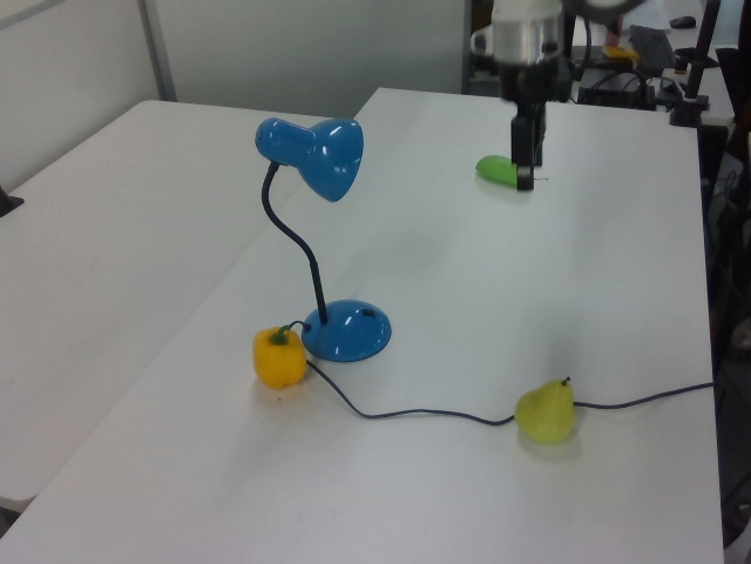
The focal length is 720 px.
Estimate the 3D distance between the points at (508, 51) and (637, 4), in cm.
16.9
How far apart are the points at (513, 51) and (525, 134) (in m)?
0.10
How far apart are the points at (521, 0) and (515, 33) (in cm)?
3.8
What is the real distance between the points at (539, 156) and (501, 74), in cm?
15.3
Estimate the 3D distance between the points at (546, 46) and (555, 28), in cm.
2.3
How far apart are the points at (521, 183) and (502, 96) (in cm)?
11.5
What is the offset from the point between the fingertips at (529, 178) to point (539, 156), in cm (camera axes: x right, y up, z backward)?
1.9, 3.4, -2.6
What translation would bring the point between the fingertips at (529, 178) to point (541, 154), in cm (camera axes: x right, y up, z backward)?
2.2, 3.7, -2.3
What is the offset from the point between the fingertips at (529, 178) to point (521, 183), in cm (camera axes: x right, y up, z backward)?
-2.2, -1.5, 5.0
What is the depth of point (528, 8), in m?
0.85
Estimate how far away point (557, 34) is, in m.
0.88
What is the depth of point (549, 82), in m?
0.90
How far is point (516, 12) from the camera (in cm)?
85.6
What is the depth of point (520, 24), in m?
0.86
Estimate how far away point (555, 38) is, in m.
0.88
